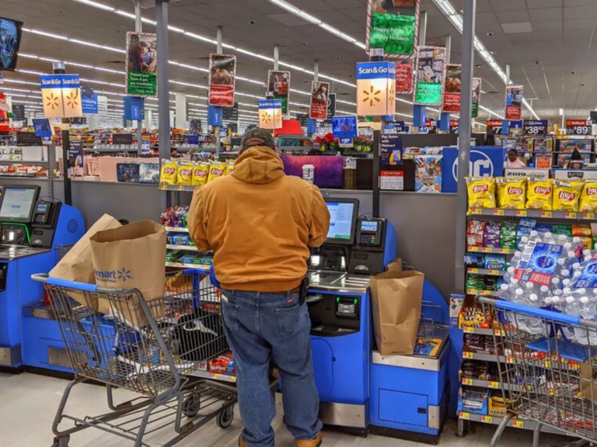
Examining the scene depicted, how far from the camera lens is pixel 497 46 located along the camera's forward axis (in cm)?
1547

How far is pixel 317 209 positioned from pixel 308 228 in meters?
0.11

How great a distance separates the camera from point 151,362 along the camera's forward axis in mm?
3176

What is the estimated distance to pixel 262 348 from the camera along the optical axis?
10.4 feet

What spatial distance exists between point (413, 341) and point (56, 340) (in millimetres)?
2798

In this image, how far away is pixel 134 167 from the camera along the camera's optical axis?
5680 mm

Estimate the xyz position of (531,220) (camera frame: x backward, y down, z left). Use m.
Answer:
(-3.69, -0.02, -1.45)

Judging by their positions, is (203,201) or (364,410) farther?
(364,410)

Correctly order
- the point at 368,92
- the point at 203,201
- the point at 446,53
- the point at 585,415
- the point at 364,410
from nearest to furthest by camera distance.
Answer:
the point at 585,415 → the point at 203,201 → the point at 364,410 → the point at 368,92 → the point at 446,53

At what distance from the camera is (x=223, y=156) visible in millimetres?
12852

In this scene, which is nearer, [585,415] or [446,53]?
[585,415]

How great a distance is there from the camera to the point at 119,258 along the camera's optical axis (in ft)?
10.2

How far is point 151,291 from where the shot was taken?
3231 millimetres

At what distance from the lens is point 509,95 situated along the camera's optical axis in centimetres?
1776

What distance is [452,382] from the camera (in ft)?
12.9

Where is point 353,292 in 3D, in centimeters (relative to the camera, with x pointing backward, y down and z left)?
(-360, 42, -33)

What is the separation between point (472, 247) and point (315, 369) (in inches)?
48.5

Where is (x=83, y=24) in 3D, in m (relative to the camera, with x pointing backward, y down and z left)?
(-13.31, -4.45, 4.80)

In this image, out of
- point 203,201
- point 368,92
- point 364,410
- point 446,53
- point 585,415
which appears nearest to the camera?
point 585,415

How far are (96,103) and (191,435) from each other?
61.5 feet

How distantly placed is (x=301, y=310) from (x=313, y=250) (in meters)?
1.07

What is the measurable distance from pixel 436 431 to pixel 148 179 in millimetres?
3272
